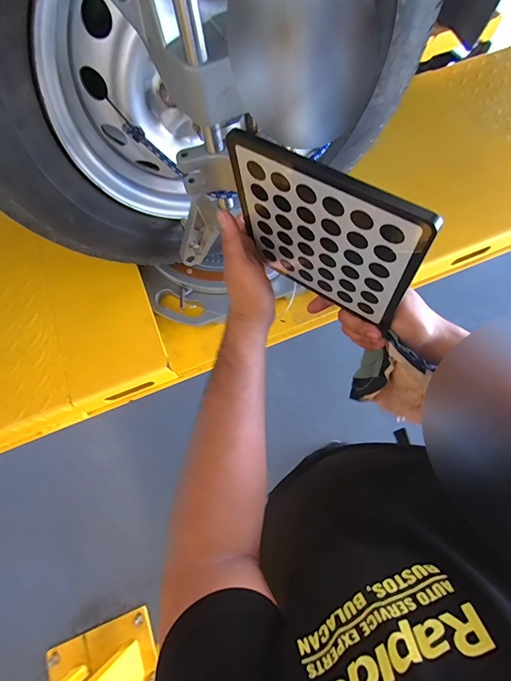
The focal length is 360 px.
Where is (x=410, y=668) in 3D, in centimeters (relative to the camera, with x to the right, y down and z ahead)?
(7.0, 14.9, 16.4)

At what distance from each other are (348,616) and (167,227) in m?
0.55

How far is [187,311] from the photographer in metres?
0.68

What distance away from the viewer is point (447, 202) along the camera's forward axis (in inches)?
34.95

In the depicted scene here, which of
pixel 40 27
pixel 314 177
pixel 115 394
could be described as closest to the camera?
pixel 314 177

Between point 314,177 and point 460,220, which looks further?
point 460,220

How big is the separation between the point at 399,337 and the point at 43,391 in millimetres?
565

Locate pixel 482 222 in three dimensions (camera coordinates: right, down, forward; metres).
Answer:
(0.544, -0.282, 0.866)

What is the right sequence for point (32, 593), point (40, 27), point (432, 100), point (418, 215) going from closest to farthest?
point (418, 215), point (40, 27), point (432, 100), point (32, 593)

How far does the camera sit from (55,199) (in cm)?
46.0

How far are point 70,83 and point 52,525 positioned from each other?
1.80 meters

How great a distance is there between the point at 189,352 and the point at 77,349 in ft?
0.64

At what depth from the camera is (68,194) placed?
0.47m

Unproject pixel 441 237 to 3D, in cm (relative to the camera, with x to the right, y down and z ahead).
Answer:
(48.5, -27.0, 94.5)

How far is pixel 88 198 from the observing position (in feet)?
1.61

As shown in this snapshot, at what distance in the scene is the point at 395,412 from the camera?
1.633ft

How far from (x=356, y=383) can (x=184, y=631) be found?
0.33 m

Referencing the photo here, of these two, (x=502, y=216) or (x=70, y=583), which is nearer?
(x=502, y=216)

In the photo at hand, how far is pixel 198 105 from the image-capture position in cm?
33.3

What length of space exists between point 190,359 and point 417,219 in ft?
1.66

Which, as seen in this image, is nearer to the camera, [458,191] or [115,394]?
[115,394]

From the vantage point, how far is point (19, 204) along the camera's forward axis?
45.4cm

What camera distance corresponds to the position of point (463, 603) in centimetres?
18.4
